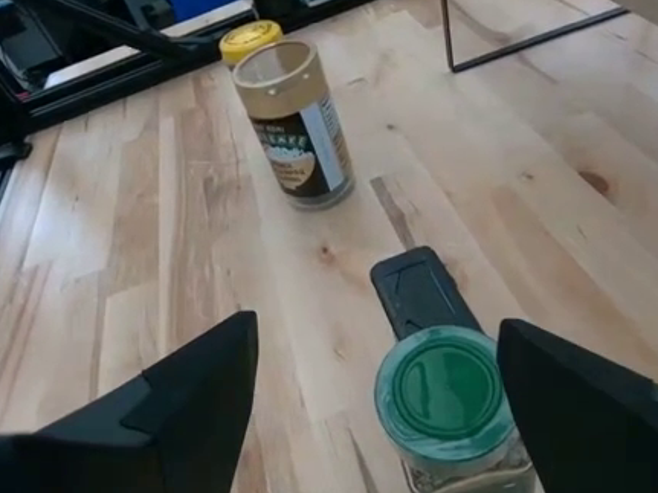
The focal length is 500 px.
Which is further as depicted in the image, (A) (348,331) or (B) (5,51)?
(B) (5,51)

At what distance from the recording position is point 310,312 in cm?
32.0

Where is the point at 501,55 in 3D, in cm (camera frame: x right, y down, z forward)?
(16.1, -17.9, 46.1)

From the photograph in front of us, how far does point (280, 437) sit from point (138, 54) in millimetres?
561

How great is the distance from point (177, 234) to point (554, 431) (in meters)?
0.369

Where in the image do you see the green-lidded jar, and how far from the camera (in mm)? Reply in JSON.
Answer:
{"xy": [445, 402], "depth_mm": 147}

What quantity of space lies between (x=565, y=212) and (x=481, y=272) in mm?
71

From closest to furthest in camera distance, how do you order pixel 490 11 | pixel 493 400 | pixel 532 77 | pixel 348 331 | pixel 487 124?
pixel 493 400 < pixel 348 331 < pixel 487 124 < pixel 532 77 < pixel 490 11

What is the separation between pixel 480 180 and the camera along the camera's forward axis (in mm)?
358

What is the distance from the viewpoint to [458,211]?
0.343 metres

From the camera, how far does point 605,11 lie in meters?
0.465

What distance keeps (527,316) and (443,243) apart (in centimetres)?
7.6

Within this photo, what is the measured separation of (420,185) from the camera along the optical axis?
0.372 meters

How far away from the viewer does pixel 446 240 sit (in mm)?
329

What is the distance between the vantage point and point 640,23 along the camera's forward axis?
0.437 metres

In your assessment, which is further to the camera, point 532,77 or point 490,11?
point 490,11

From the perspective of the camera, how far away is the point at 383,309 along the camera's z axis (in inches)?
11.88

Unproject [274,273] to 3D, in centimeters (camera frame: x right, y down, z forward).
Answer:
(-3.9, 2.0, 35.1)
